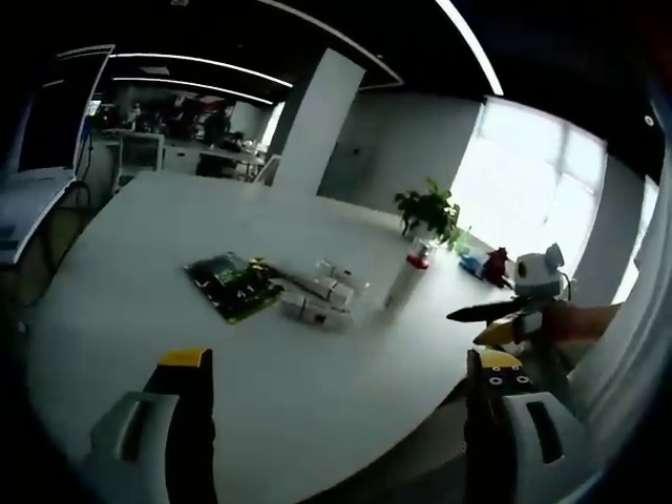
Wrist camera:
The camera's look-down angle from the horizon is 21 deg.
